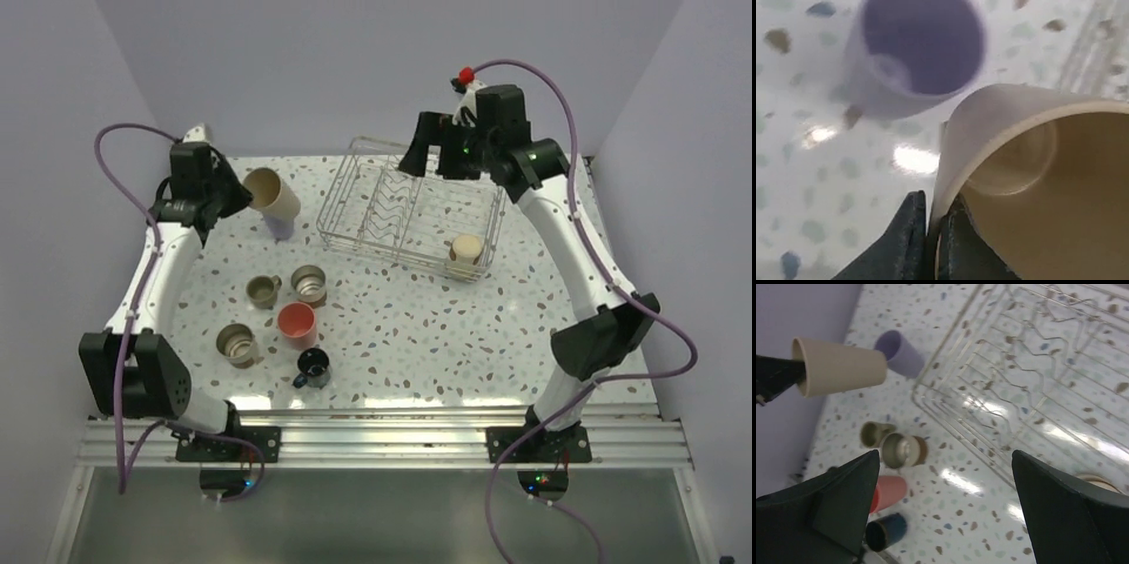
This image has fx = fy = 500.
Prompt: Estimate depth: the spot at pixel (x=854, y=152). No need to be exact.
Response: 37cm

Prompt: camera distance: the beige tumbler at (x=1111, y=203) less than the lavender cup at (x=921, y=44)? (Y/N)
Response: Y

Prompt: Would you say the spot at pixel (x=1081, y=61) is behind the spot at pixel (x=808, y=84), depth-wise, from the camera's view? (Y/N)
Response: Y

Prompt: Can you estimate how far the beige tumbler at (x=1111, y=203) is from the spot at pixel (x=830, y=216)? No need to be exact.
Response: 23cm

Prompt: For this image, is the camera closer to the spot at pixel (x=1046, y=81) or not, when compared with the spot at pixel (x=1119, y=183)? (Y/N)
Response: N

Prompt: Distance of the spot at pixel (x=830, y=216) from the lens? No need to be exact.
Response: 36cm

